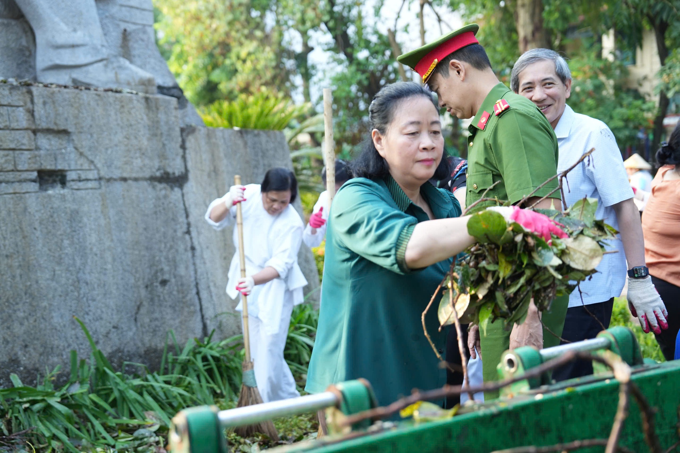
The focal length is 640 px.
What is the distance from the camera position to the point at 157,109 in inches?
209

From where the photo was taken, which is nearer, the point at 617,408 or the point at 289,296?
the point at 617,408

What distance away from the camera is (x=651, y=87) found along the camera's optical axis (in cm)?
1797

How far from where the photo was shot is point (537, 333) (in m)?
2.05

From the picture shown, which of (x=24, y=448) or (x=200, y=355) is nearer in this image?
(x=24, y=448)

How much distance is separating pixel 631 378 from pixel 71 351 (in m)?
4.09

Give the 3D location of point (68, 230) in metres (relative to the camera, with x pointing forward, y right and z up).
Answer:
(4.66, -1.97, -0.03)

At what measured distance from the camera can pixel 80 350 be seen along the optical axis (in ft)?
15.1

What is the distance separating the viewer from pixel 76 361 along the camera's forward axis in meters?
4.42

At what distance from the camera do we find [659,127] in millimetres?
15039

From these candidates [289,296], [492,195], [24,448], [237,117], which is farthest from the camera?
[237,117]

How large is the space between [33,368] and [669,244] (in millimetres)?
4045

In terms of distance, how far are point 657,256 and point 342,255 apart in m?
2.25

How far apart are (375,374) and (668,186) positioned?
2.31 m

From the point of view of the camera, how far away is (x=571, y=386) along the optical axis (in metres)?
1.17

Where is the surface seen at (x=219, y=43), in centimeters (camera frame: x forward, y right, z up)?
(1567, -294, 447)

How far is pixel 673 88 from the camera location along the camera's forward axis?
12.3 m

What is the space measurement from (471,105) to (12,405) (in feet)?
10.8

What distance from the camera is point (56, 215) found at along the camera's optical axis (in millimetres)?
4605

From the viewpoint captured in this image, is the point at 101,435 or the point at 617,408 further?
the point at 101,435

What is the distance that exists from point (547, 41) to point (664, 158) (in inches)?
326

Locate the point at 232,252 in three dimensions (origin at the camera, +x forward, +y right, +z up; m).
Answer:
(6.02, -1.01, -0.24)

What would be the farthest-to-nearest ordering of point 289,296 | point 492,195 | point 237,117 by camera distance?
point 237,117 > point 289,296 > point 492,195
